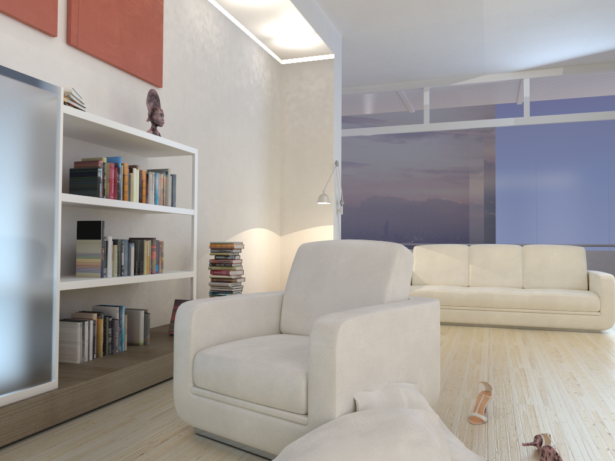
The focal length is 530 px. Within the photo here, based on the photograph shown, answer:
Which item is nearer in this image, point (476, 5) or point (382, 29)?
point (476, 5)

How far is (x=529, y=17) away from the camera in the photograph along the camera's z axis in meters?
6.39

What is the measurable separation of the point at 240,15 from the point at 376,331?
4.53 meters

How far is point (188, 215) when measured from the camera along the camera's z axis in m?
4.78

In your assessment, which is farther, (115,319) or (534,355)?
(534,355)

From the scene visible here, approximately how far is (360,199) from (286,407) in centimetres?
1206

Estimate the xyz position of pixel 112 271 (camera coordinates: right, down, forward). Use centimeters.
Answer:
(-119, 25, 325)

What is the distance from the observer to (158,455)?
2.09 m

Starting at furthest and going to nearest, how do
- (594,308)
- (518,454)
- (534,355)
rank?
(594,308) → (534,355) → (518,454)

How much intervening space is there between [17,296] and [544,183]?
25.6ft

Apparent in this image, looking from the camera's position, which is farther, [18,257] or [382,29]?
[382,29]

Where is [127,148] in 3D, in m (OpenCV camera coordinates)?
(-1.29, -0.59, 3.81)

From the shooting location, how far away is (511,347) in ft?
14.3

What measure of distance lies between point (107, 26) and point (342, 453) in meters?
3.32

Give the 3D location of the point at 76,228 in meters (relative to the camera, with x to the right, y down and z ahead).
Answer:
(-1.51, -0.01, 3.49)

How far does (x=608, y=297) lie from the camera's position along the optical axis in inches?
201

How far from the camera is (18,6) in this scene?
302cm

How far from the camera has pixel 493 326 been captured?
17.9 feet

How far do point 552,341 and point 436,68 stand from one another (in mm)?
4998

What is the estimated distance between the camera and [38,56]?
320 centimetres

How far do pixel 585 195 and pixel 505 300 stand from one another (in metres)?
3.65

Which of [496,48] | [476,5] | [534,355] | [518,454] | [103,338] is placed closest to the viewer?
[518,454]

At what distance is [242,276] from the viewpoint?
581 centimetres
